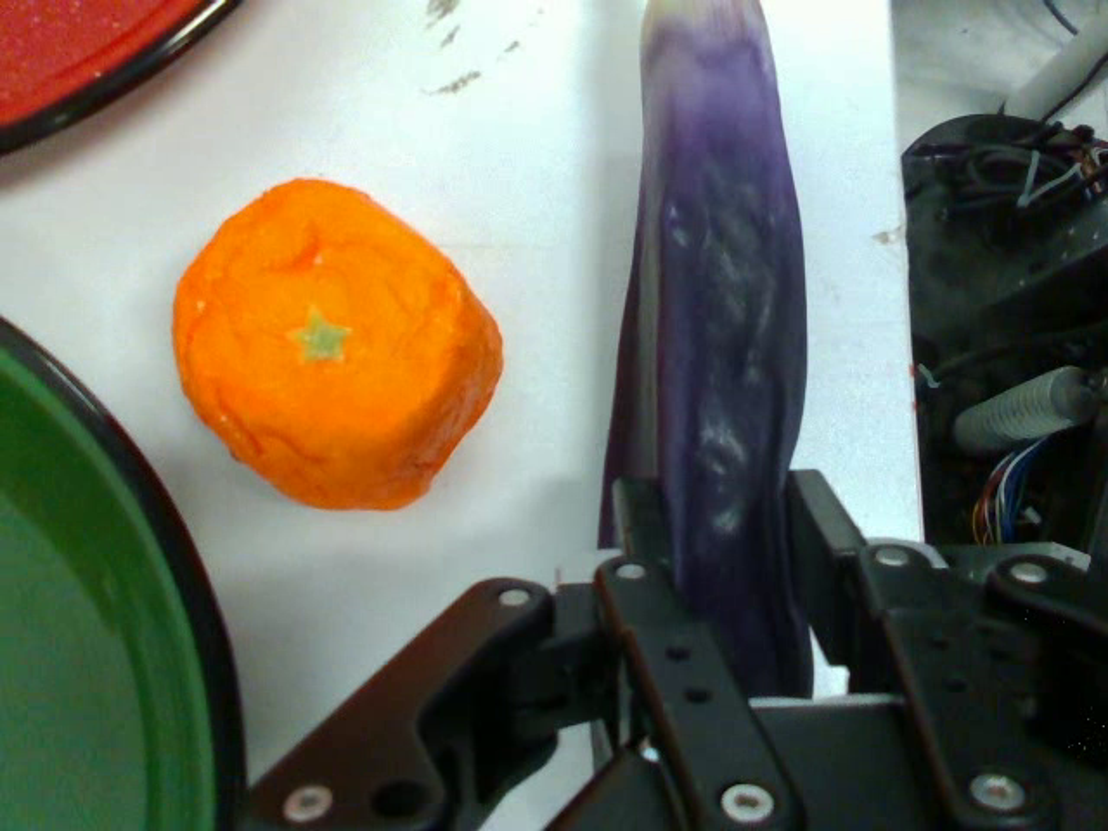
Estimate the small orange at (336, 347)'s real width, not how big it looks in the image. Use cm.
About 5.9 centimetres, judging by the image.
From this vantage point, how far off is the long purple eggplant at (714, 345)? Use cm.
Around 18.4 centimetres.
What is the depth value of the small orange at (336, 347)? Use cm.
18.3 centimetres, roughly.
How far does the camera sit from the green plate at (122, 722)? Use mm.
Close to 208 millimetres.
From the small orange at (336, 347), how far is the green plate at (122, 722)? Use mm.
90 millimetres
